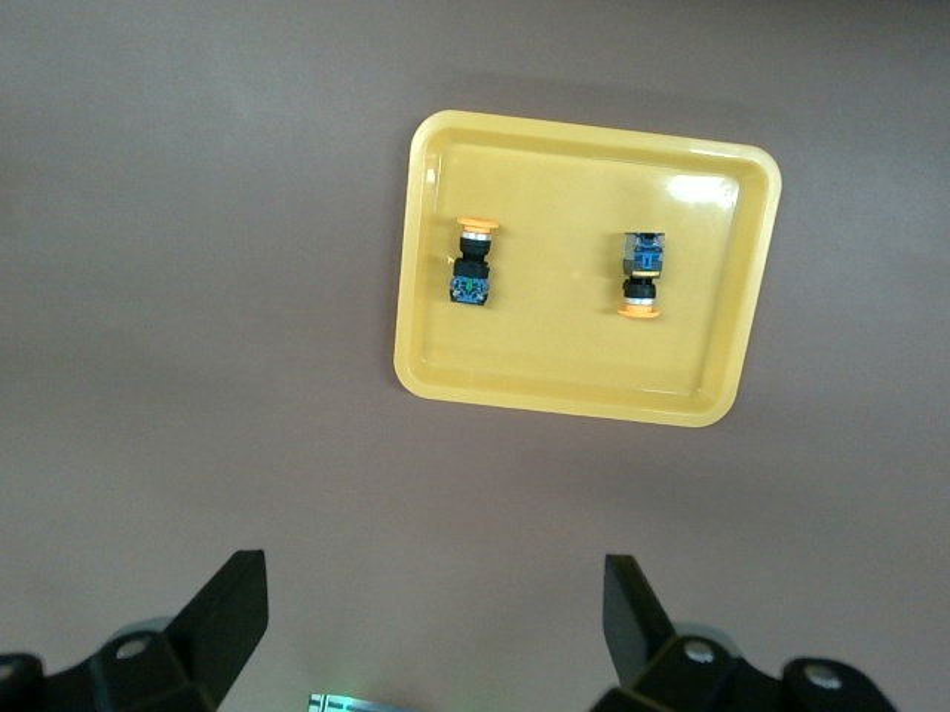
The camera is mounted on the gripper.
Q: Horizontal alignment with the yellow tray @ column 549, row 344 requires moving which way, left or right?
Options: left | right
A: right
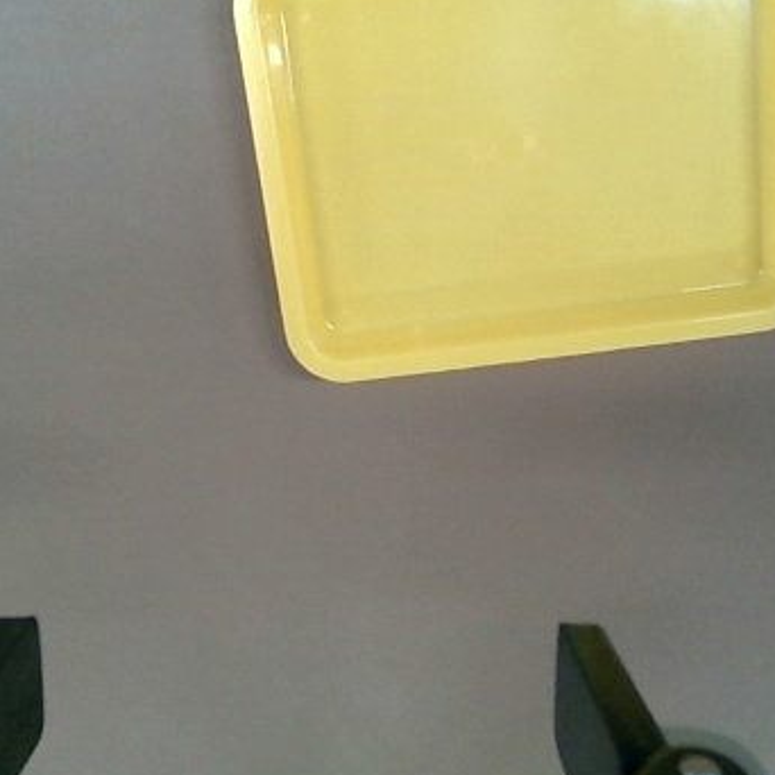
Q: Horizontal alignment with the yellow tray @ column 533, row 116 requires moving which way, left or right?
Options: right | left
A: right
